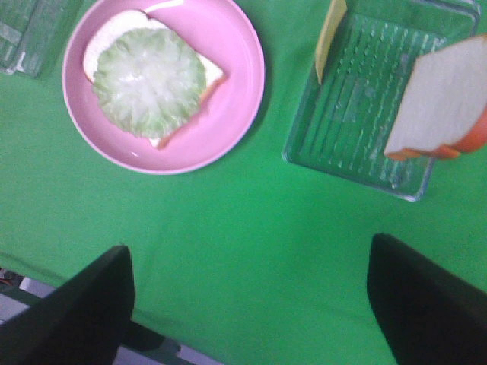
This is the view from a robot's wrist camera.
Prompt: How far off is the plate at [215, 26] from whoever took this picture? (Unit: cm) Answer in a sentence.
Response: It's 41 cm away.

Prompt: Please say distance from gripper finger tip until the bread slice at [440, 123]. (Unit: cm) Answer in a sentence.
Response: It measures 26 cm.

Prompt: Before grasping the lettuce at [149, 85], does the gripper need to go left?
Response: Yes

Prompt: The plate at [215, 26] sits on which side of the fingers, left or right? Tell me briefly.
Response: Hmm, left.

